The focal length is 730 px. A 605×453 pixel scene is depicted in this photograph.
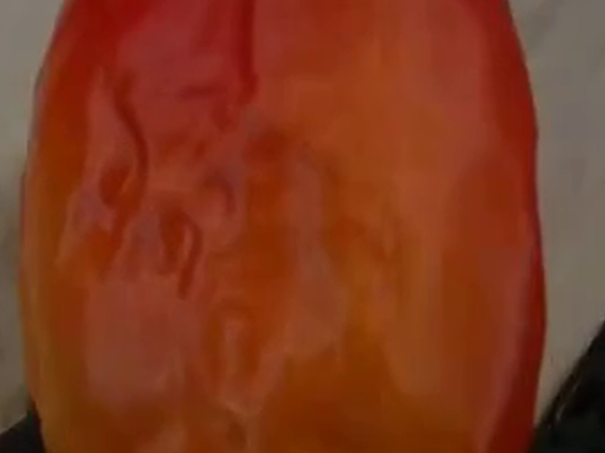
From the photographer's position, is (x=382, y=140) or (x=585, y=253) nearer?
(x=382, y=140)

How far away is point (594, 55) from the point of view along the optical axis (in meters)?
0.490

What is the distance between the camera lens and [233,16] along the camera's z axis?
6.9 centimetres

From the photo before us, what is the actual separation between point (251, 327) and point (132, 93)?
0.082 ft

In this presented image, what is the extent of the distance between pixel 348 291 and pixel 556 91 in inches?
17.52

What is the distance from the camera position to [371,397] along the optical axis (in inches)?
2.53

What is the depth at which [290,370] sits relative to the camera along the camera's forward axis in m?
0.063

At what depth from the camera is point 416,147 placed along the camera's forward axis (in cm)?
6.8

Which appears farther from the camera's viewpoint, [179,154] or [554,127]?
[554,127]

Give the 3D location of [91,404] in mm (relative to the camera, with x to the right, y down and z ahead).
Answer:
(-20, 17, 66)

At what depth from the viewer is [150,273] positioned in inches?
2.57

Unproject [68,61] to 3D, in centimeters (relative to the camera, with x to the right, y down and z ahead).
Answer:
(-2.3, -1.6, 7.2)

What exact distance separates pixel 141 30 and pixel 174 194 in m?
0.017

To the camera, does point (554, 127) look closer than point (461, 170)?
No

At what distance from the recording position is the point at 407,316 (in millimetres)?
66

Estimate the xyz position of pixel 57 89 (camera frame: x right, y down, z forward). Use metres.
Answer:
(-0.024, -0.014, 0.072)

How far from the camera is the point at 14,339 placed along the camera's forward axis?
1.047 feet

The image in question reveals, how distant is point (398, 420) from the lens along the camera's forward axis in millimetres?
65

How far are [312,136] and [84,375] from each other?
0.030 meters
